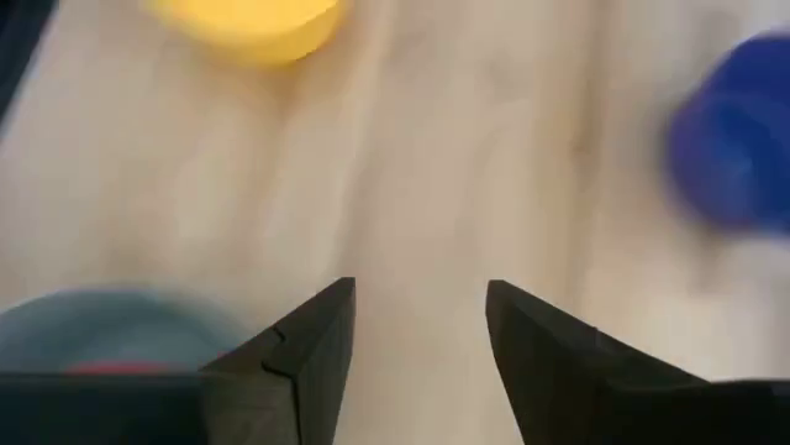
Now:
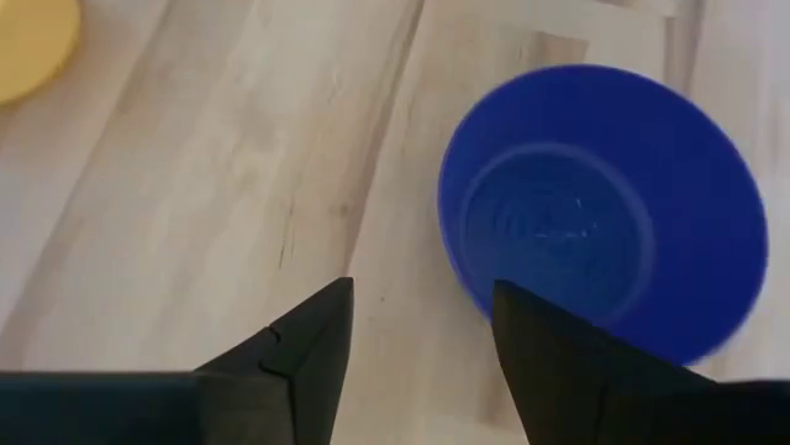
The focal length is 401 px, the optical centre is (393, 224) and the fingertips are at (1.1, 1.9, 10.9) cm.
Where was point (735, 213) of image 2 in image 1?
out of view
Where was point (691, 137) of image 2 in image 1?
out of view
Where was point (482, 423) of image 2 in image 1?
[692, 296]
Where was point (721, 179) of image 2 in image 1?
out of view
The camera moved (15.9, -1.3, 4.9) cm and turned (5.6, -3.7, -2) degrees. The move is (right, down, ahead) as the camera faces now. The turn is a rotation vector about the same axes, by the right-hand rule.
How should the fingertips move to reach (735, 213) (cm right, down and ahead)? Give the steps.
Same point in image 1: out of view, so can't triangulate
Depth: about 16.3 cm
Right of the camera: about 14.1 cm
Down from the camera: about -0.5 cm
Offset = (right, down, depth) - fingertips = (14.1, -0.5, 16.3) - (1.1, 1.9, 10.9) = (13.0, -2.4, 5.4) cm
Would closing now pinch that exact spot? no
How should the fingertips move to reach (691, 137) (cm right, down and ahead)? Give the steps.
Same point in image 1: out of view, so can't triangulate
Depth: about 17.6 cm
Right of the camera: about 13.3 cm
Down from the camera: about -3.8 cm
Offset = (right, down, depth) - fingertips = (13.3, -3.8, 17.6) - (1.1, 1.9, 10.9) = (12.2, -5.7, 6.7) cm
Would closing now pinch that exact spot? no
